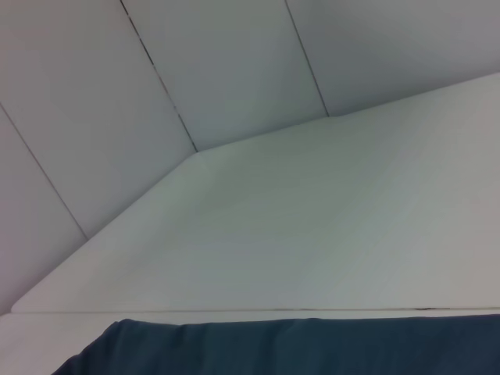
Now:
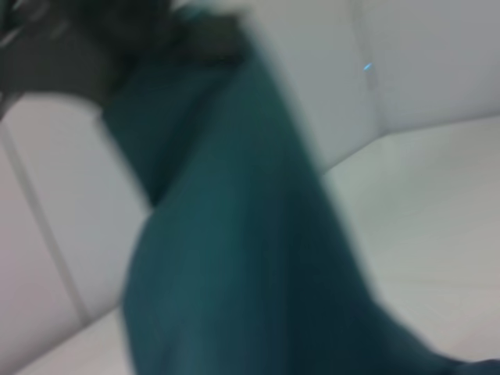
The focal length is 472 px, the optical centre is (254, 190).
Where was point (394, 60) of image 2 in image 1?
[197, 77]
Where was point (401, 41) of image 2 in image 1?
[199, 61]
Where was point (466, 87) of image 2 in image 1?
[258, 99]
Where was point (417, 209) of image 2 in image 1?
[201, 230]
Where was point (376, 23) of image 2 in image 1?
[175, 44]
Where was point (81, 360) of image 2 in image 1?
out of view
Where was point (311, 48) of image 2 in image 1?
[116, 73]
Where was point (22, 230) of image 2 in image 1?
out of view
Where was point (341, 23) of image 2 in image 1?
[145, 45]
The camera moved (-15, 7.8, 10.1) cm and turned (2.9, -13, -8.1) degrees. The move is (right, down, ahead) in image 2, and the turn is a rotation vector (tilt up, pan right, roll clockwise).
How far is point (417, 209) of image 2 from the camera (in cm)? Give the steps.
Match in image 1: (201, 230)
Lens distortion: small
Without the rotation = (201, 230) rotated by (-2.9, 13, 8.1) degrees = (301, 254)
Parallax in x = 301 − 417 = -116 px
Pixels from centre = 301 − 254 = 47 px
Depth = (focal length × move right − pixels from centre × move ahead) / parallax = (472 × (-15) − 47 × 10.1) / (-116) = (-7080 − 474.7) / (-116) = -7554.7 / (-116) = 65.1 cm
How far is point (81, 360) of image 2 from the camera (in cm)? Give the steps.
Match in image 1: out of view, so can't triangulate
Depth by eye ≈ 58.7 cm
